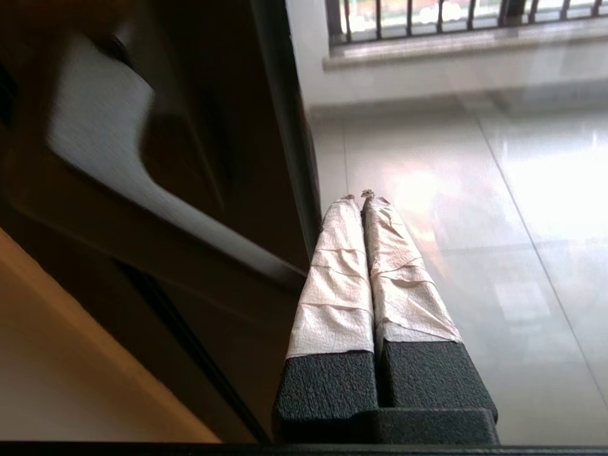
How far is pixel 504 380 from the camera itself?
1058 mm

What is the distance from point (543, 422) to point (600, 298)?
437 mm

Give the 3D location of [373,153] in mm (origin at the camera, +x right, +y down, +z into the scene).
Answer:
(293, -311, 1732)

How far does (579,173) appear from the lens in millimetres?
1488

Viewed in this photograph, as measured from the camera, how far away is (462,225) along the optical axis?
1421 millimetres

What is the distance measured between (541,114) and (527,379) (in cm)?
117.9

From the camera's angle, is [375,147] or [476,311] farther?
[375,147]

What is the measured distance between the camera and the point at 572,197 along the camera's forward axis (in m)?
1.423

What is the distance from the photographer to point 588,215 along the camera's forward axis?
1.367 m

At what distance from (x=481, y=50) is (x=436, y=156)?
20.76 inches

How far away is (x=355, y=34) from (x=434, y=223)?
3.571ft

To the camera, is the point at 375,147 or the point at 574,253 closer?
the point at 574,253

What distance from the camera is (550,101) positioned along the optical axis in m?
1.747

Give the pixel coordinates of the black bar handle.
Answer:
(127, 158)

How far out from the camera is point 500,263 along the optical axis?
129.7 centimetres

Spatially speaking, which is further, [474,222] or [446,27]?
[446,27]

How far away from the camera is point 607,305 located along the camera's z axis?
1154 millimetres

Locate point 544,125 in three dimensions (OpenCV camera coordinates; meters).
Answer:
(0.998, -0.425, 1.671)
